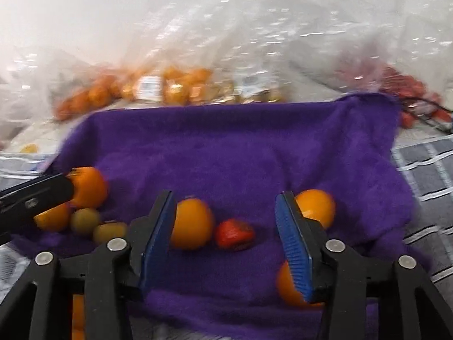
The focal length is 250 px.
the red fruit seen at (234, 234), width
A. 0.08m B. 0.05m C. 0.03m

C. 0.03m

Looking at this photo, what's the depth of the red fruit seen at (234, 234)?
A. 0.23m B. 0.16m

B. 0.16m

